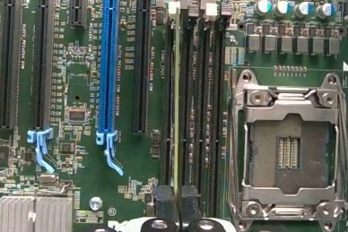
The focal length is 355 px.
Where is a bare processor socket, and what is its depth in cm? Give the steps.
Position in the image: (285, 150)
Endpoints: (290, 220), (292, 87)
Size in pixels = √((292 - 290)² + (220 - 87)²) = 133 px
Actual size ≈ 8.4 cm
Distance from the camera = focal length × actual size / size in pixels = 355 × 8.4 / 133 = 22.4 cm
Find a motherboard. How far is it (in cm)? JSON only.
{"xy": [79, 106], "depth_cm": 22.4}
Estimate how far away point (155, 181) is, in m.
0.224
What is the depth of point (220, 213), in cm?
22.3
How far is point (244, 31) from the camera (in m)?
0.229
